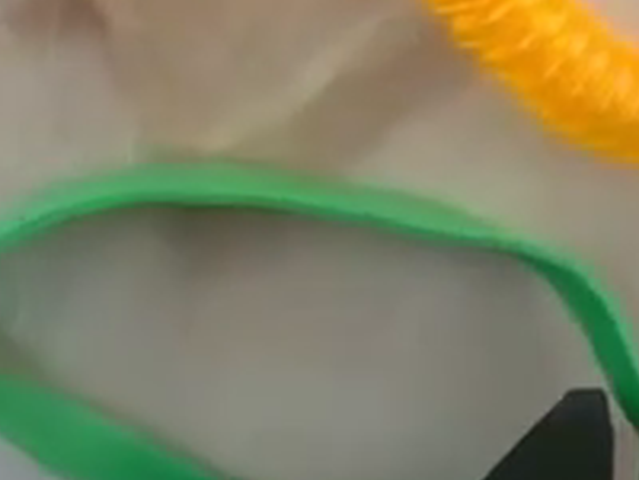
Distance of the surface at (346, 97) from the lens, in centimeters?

8.9

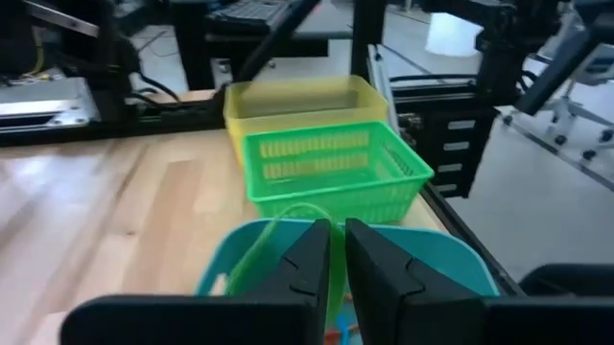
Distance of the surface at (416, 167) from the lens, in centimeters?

26.9

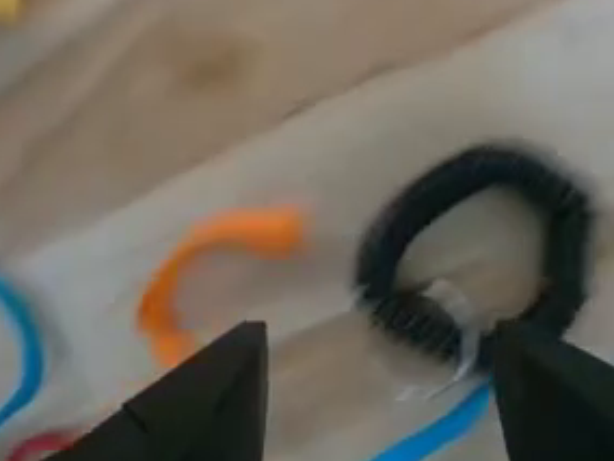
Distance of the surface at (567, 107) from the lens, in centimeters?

14.1

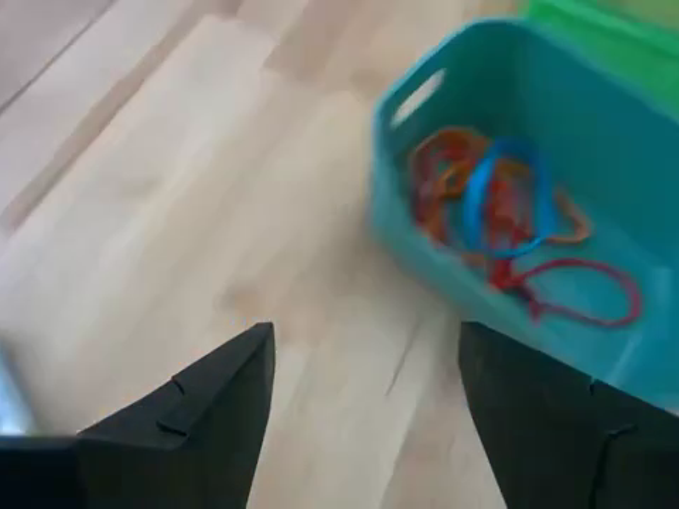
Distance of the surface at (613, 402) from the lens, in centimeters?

6.8

